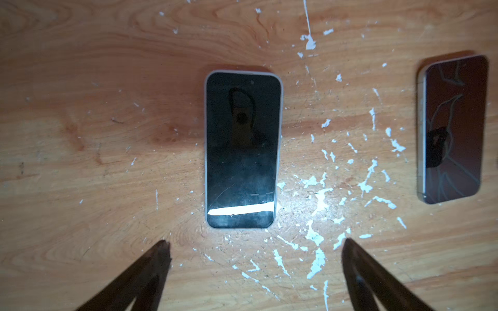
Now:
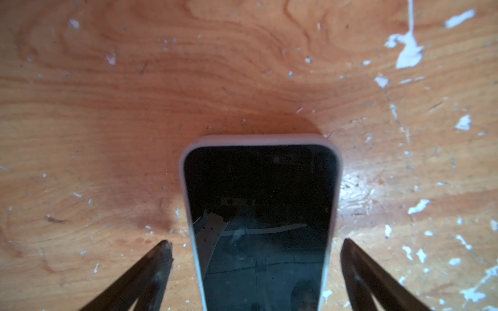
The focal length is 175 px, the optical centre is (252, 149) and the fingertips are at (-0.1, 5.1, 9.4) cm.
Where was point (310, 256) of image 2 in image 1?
[269, 152]
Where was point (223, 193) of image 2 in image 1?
[224, 103]
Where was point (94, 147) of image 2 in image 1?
[155, 75]
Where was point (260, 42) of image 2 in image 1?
[247, 31]
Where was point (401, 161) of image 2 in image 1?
[313, 96]
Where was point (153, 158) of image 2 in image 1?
[187, 84]
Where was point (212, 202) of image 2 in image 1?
[219, 109]
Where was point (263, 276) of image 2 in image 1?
[242, 166]
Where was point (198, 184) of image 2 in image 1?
[212, 95]
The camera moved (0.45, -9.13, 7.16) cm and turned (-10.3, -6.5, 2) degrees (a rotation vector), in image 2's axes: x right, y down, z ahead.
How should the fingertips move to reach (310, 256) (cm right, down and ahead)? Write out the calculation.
Match in image 1: (269, 152)
Lens distortion: small
With the camera's turn undone = (269, 152) rotated by (10.3, 6.5, -2) degrees = (289, 119)
Disparity in y = 119 − 256 = -137 px
Pixels from centre = 119 − 149 = -30 px
Depth = (focal length × move down − pixels from centre × move ahead) ÷ disparity = (175 × (-9.13) − (-30) × 7.16) ÷ (-137) = (-1597.75 − (-214.8)) ÷ (-137) = -1382.95 ÷ (-137) = 10.1 cm
Right of the camera ≈ 3.3 cm
Down from the camera ≈ 5.8 cm
From the fingertips = (right, down, depth) − fingertips = (3.3, 5.8, 10.1) − (-0.1, 5.1, 9.4) = (3.4, 0.7, 0.7) cm
Between the fingers? maybe
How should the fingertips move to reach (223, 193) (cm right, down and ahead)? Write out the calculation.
Match in image 1: (224, 103)
Lens distortion: small
With the camera's turn undone = (224, 103) rotated by (10.3, 6.5, -2) degrees = (241, 69)
Disparity in y = 69 − 193 = -124 px
Pixels from centre = 69 − 149 = -80 px
Depth = (focal length × move down − pixels from centre × move ahead) ÷ disparity = (175 × (-9.13) − (-80) × 7.16) ÷ (-124) = (-1597.75 − (-572.8)) ÷ (-124) = -1024.95 ÷ (-124) = 8.3 cm
Right of the camera = (x − centre x) × depth ÷ focal length = (223 − 252) × 8.3 ÷ 175 = -1.4 cm
Down from the camera = (y − centre y) × depth ÷ focal length = (193 − 149) × 8.3 ÷ 175 = 2.1 cm
From the fingertips = (right, down, depth) − fingertips = (-1.4, 2.1, 8.3) − (-0.1, 5.1, 9.4) = (-1.3, -3.0, -1.1) cm
Between the fingers? no
